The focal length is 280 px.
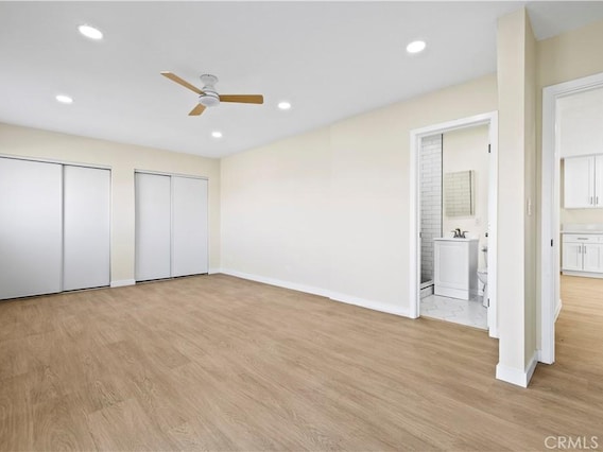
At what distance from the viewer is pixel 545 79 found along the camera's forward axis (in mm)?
2306

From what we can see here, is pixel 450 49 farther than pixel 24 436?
Yes

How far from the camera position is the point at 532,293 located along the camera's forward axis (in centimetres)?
222

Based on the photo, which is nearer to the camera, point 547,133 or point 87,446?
point 87,446

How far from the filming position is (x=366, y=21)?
2.12 metres

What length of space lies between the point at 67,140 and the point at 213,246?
10.9 ft

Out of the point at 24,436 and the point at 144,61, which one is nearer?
the point at 24,436

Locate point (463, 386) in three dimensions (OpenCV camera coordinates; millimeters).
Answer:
(1145, 1136, 1963)

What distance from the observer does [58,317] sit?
3557mm

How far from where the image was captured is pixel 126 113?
3901mm

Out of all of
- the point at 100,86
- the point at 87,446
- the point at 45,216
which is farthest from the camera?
the point at 45,216

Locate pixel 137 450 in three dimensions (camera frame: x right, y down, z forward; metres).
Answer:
(-0.84, 1.15, 1.45)

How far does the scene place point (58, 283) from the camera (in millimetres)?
4777

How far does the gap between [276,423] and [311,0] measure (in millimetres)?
2727

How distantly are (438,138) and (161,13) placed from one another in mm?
4434

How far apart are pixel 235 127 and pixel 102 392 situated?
377 cm

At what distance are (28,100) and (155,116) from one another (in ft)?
4.58

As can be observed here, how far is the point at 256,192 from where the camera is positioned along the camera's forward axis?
582 cm

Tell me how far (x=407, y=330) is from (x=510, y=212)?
1630mm

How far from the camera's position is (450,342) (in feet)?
8.90

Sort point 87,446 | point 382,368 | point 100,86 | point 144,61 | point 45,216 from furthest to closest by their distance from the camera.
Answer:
point 45,216 > point 100,86 > point 144,61 > point 382,368 > point 87,446

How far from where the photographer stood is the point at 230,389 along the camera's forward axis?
1.98m

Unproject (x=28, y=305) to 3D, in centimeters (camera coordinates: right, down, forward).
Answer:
(-398, 115, 413)
